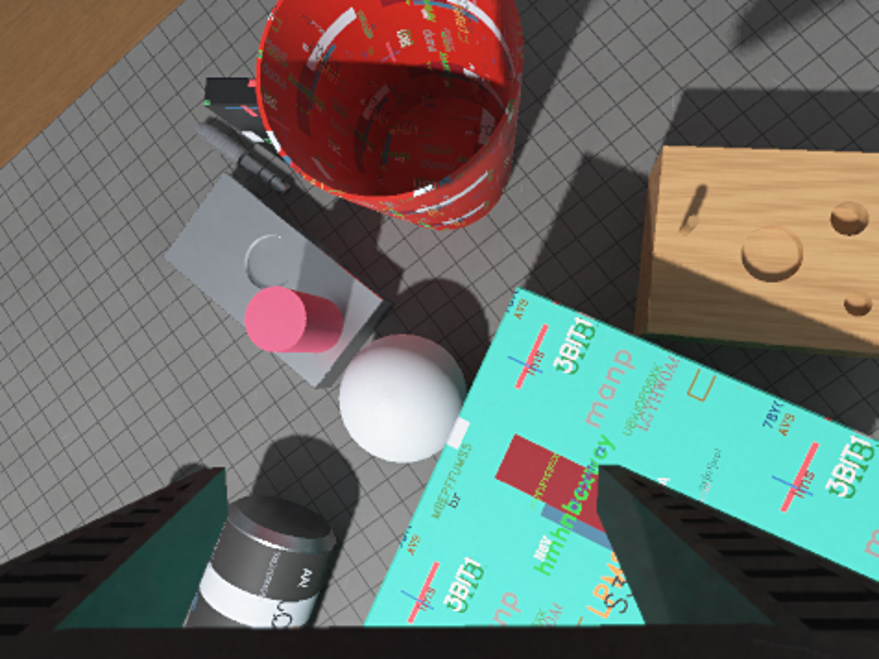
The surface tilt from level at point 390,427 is 23°.
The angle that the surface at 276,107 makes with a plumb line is 5°.
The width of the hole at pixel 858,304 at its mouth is 0.009m.
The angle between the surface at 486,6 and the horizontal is 84°.
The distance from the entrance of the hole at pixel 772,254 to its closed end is 0.006m.
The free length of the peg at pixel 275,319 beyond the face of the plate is 0.047m.
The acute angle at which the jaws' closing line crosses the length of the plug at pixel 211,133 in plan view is 37°.
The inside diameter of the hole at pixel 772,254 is 0.021m.
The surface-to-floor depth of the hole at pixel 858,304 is 0.006m.
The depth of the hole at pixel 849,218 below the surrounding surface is 0.009m.
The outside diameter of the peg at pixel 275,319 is 0.026m.
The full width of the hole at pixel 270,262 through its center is 0.026m.
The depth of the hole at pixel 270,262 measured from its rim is 0.003m.
